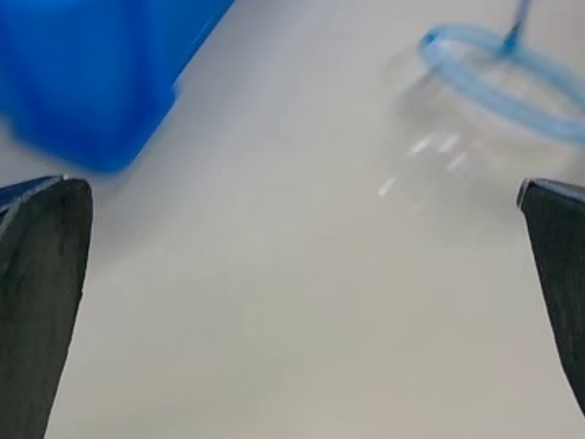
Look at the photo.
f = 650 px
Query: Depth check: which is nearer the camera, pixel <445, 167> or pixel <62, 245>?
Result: Pixel <62, 245>, by the look of it.
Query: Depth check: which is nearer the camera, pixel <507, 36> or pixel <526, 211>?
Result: Pixel <526, 211>, by the look of it.
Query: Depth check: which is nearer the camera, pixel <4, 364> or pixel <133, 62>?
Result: Pixel <4, 364>, by the look of it.
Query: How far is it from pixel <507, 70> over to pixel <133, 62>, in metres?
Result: Close to 0.148m.
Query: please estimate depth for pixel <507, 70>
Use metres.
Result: 0.260m from the camera.
